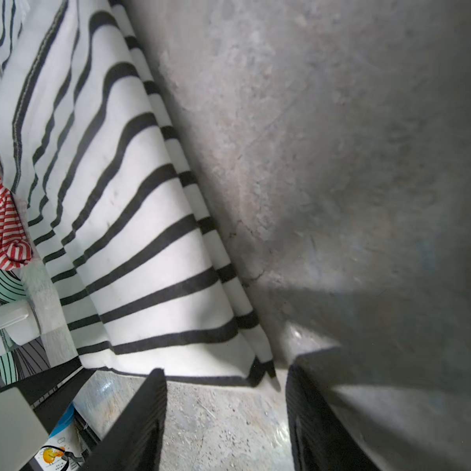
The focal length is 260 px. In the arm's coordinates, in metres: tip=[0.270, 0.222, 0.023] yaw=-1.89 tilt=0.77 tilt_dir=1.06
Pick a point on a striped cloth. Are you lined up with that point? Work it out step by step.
Striped cloth: at (156, 305)
Spot straight below the gripper: (223, 380)
Offset right in the picture ≈ -0.036 m
Offset up in the picture ≈ 0.016 m
Picture right, in the arm's axes = (cos(yaw), sin(yaw)) = (cos(-1.89), sin(-1.89)) = (-0.314, -0.949)
Picture up, in the arm's axes = (-sin(yaw), cos(yaw)) = (0.949, -0.314)
Move = offset right · picture right + offset up · picture up = -0.036 · (-0.314, -0.949) + 0.016 · (0.949, -0.314) = (0.026, 0.029) m
Goal = tip + move = (0.270, 0.222) + (0.026, 0.029) = (0.296, 0.251) m
Distance to move = √(0.026² + 0.029²) = 0.039 m
Lined up (within 0.02 m)? 0.039 ≥ 0.02, so no
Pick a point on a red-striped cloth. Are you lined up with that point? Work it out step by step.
Red-striped cloth: at (9, 247)
Spot straight below the gripper: (223, 380)
Offset right in the picture ≈ -0.408 m
Offset up in the picture ≈ -0.064 m (measured parallel to the ground, though from here the point appears above the landing spot)
Picture right, in the arm's axes = (cos(yaw), sin(yaw)) = (cos(-1.89), sin(-1.89)) = (-0.314, -0.949)
Picture up, in the arm's axes = (-sin(yaw), cos(yaw)) = (0.949, -0.314)
Move = offset right · picture right + offset up · picture up = -0.408 · (-0.314, -0.949) + (-0.064) · (0.949, -0.314) = (0.067, 0.407) m
Goal = tip + move = (0.270, 0.222) + (0.067, 0.407) = (0.337, 0.629) m
Distance to move = √(0.067² + 0.407²) = 0.412 m
Lined up (within 0.02 m)? 0.412 ≥ 0.02, so no
